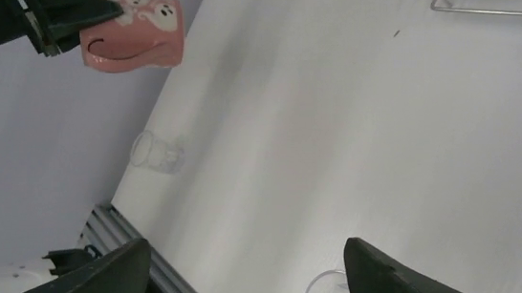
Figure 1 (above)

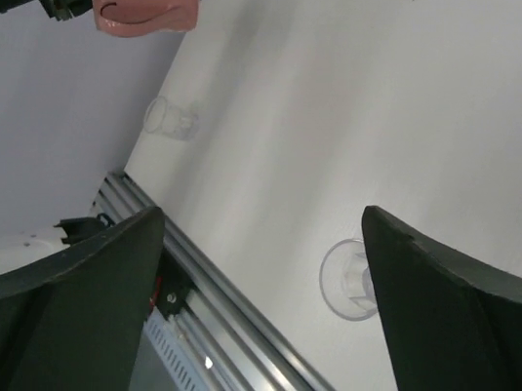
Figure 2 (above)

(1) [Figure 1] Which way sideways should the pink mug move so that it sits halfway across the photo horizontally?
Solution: right
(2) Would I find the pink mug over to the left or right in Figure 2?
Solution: left
